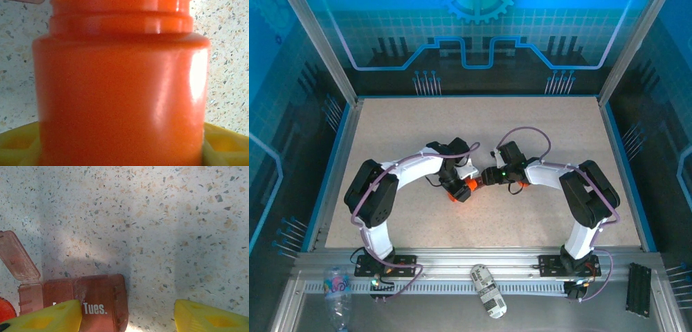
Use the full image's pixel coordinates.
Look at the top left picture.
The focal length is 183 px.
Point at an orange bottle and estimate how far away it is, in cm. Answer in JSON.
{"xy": [121, 86], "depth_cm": 4.6}
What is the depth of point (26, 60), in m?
0.11
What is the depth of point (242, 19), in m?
0.13
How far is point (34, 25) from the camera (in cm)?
10.1
